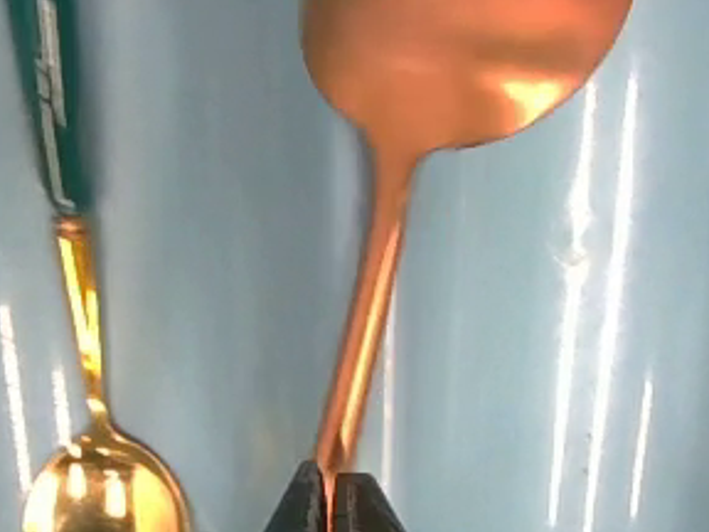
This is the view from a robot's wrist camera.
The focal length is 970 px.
Prompt: Estimate the distance between the camera and the spot at (x=680, y=392). [meters]
Response: Approximately 0.232 meters.

Prompt: Camera distance of the spot at (x=616, y=515) (meters)?
Response: The camera is 0.242 meters from the spot at (x=616, y=515).

Prompt: What is the depth value of the spot at (x=665, y=247) (meters)?
Response: Its depth is about 0.222 meters.

Prompt: Taking depth into account, what's the distance between the spot at (x=665, y=247) and the spot at (x=616, y=515) (meters)?
Response: Somewhere around 0.071 meters.

Prompt: how far away is the spot at (x=139, y=427) from the camera in this shot
[meters]
Response: 0.229 meters.

